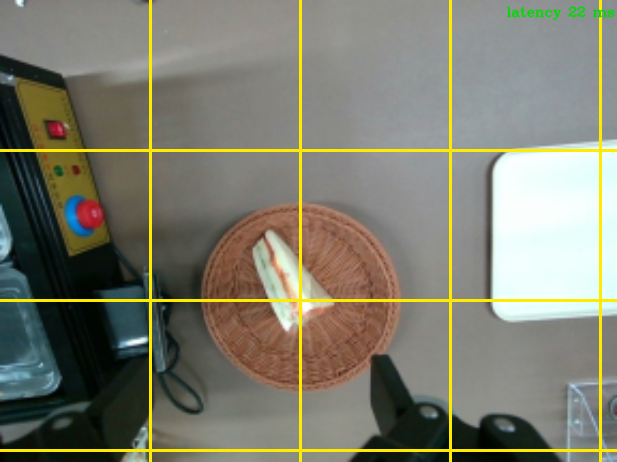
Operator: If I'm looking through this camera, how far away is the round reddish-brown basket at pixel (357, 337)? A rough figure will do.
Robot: 59cm
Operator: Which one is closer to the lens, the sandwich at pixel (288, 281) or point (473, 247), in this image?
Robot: the sandwich at pixel (288, 281)
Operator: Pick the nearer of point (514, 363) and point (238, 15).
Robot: point (238, 15)
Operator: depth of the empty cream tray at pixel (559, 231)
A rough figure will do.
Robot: 56cm
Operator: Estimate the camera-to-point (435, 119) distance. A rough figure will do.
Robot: 54cm
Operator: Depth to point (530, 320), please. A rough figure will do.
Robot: 60cm
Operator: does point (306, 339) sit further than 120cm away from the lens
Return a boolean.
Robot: false
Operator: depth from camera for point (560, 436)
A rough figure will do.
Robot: 64cm
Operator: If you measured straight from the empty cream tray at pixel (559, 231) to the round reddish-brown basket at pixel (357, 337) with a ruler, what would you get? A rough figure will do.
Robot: 35cm
